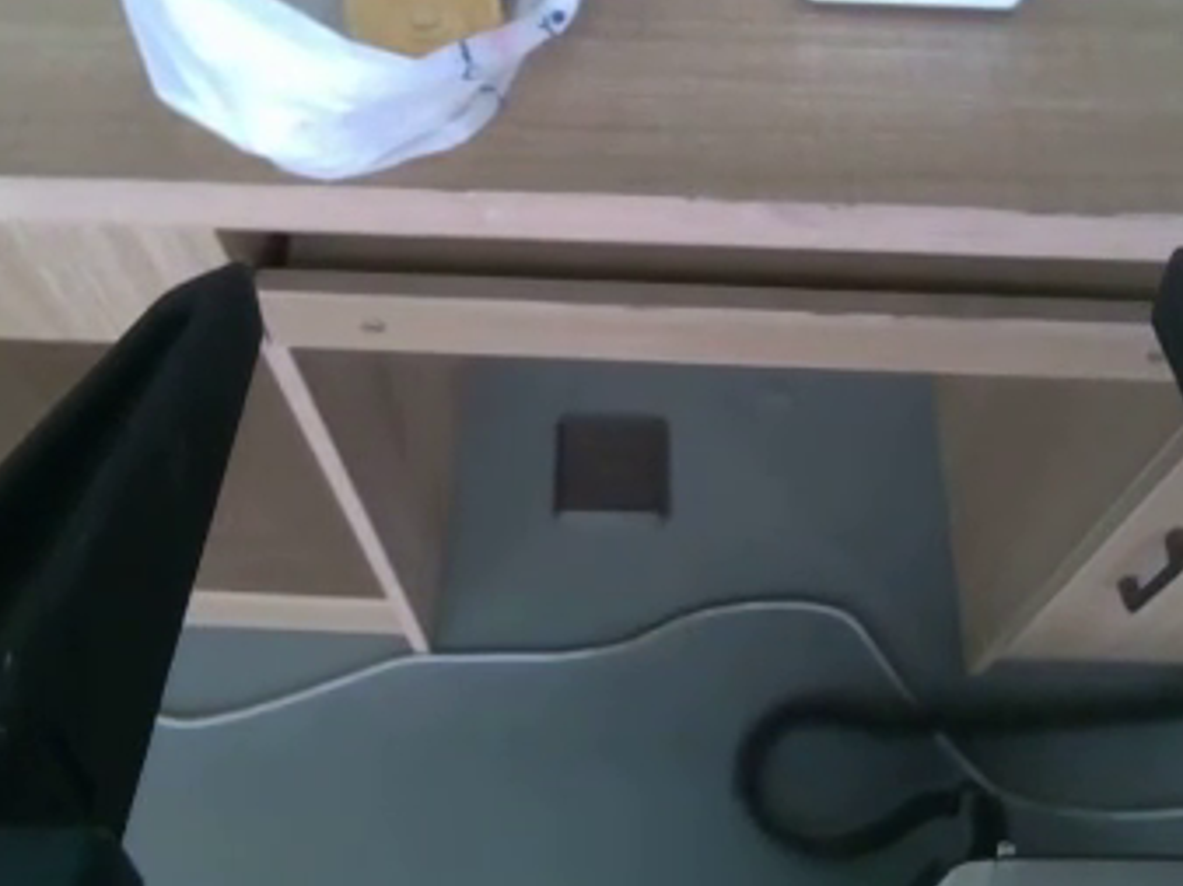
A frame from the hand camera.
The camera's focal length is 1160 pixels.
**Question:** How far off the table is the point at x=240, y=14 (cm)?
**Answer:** Its height is 8.7 cm.

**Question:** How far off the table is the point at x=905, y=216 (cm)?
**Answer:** It's 0.0 cm up.

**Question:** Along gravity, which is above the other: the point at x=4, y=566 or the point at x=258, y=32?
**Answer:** The point at x=4, y=566 is higher.

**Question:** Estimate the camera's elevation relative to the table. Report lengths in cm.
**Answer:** It's 35.3 cm up.

